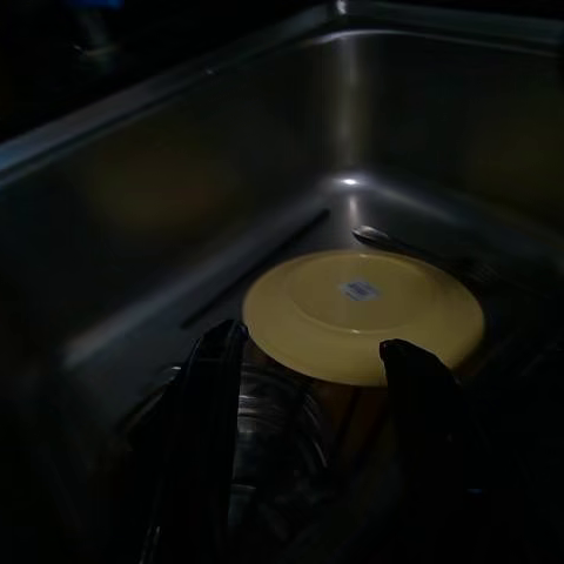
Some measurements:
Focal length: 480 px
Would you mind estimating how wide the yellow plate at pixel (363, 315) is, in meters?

That'd be about 0.202m.

